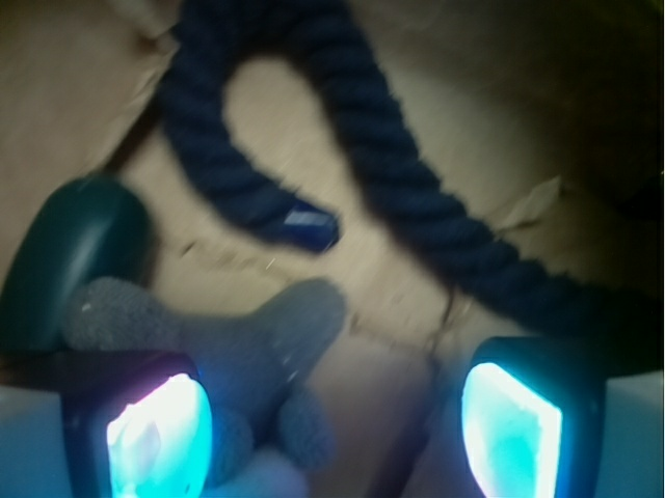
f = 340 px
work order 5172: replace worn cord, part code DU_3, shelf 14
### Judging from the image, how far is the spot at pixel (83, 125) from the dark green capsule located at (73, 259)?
1.5 in

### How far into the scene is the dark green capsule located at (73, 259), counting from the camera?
2.7 in

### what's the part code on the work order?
DU_3

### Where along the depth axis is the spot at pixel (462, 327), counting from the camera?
3.8 in

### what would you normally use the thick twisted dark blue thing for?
tying or pulling things

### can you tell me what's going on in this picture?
a dim, blurry close-up of a thick twisted cord, a soft-looking gray object and a smooth dark green rounded thing, with two brightly glowing gripper fingers at the bottom.

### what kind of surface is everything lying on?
it's a tan or light brown surface with dark cracks or gaps and some torn-looking bits.

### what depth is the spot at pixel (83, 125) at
3.3 in

